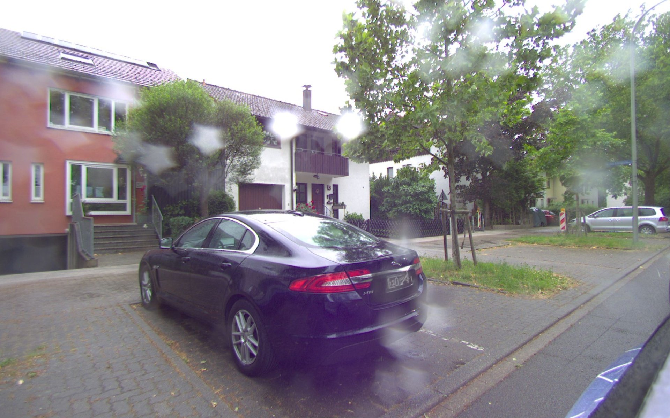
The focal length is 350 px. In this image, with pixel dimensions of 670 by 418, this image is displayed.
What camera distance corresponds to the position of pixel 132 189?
589 inches

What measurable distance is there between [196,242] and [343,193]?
17.1m

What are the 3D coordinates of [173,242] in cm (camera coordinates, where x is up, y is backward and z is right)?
(-49, -462, -209)

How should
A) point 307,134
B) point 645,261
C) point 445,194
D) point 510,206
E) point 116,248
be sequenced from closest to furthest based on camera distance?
point 645,261 < point 116,248 < point 307,134 < point 510,206 < point 445,194

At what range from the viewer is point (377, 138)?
27.4ft

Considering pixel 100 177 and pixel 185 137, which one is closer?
pixel 185 137

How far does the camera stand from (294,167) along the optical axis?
17487 millimetres

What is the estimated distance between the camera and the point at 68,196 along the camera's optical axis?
13.4 metres

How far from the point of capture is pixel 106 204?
46.8 feet

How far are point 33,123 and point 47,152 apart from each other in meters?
1.09

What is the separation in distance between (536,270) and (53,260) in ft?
53.7

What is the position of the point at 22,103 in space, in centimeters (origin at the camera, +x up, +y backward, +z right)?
(359, -1276, -1136)

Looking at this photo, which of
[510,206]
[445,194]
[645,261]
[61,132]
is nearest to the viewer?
[645,261]

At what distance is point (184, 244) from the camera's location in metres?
4.63

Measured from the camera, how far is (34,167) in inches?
546

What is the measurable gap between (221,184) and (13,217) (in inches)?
292

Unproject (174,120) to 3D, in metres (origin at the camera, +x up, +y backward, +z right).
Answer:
(2.45, -10.37, -4.68)

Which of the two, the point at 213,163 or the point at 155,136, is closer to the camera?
the point at 155,136

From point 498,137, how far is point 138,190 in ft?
62.7

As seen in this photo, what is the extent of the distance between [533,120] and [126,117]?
21.8m

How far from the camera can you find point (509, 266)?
7.94 m

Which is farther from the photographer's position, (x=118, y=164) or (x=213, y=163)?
(x=118, y=164)

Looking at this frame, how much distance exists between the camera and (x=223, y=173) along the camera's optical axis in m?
12.3
